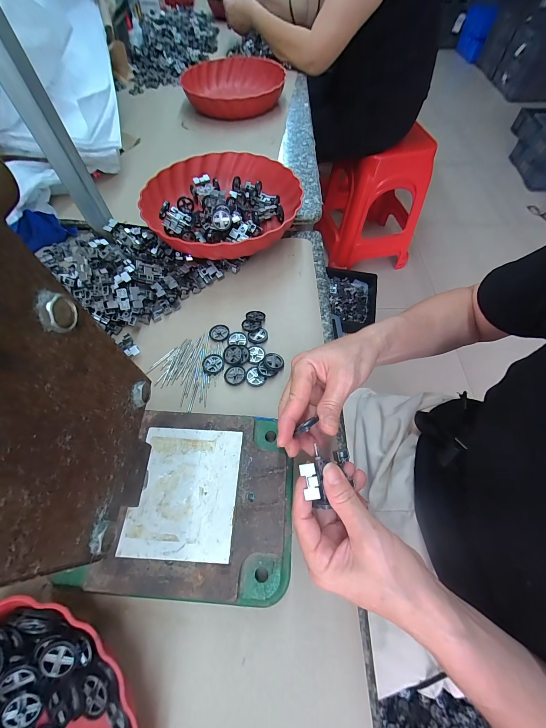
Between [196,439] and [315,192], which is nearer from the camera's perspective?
[196,439]

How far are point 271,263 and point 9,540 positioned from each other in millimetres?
435

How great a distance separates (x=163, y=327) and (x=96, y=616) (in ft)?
1.034

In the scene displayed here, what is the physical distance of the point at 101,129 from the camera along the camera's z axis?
0.469 meters

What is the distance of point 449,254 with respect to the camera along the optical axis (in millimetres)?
1531

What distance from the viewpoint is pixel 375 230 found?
1.516m

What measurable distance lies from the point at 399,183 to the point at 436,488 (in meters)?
1.137

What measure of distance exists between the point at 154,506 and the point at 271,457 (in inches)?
4.38

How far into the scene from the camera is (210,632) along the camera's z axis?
0.799ft

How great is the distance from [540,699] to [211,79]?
1107 mm

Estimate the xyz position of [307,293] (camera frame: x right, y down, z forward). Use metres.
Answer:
(0.051, -0.106, 0.423)

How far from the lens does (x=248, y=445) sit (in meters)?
0.280

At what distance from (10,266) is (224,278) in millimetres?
390

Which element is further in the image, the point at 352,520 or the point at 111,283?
the point at 111,283

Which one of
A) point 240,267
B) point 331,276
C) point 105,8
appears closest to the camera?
point 240,267

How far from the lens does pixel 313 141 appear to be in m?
0.585

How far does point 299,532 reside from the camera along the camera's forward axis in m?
0.215

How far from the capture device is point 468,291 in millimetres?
356

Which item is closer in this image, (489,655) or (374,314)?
(489,655)

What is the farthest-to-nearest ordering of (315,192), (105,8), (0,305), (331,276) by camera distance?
(331,276) > (105,8) > (315,192) > (0,305)

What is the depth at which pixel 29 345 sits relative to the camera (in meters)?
0.073

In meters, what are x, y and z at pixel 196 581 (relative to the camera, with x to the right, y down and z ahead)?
(-0.062, 0.178, 0.229)

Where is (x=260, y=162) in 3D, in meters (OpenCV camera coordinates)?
(-0.021, -0.349, 0.485)
